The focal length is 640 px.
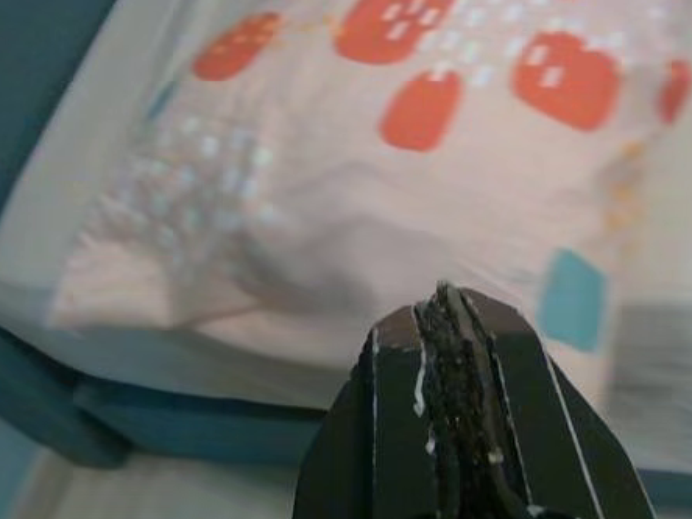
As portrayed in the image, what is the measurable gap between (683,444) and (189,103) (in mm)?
460

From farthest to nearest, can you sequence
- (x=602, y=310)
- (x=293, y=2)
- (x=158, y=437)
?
1. (x=158, y=437)
2. (x=293, y=2)
3. (x=602, y=310)

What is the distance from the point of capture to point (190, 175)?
0.418 meters

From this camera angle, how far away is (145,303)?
43.6 cm

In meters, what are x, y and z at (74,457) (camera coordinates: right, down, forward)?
(-0.360, 0.262, 0.872)

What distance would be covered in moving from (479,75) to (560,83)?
0.047m

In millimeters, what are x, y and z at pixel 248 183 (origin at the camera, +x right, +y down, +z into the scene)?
(-58, -46, 388)

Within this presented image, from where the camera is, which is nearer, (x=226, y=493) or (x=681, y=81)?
(x=681, y=81)

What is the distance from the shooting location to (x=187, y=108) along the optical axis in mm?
430

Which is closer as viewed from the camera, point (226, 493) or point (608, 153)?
point (608, 153)

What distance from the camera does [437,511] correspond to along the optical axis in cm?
6.2

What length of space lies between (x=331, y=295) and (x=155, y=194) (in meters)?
0.148

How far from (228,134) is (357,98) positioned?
87mm

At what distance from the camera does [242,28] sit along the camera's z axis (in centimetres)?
45.7

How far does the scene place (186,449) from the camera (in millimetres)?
822

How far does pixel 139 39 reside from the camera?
766mm

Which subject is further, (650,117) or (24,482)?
(24,482)

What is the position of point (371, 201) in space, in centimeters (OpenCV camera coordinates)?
(1.4, -3.2, 35.4)

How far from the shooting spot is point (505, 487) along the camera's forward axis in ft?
0.203

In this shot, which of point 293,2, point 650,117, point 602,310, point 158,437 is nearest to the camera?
point 602,310

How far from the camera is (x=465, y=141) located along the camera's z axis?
352 mm

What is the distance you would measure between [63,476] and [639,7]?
2.843 ft

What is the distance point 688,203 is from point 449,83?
0.215 m
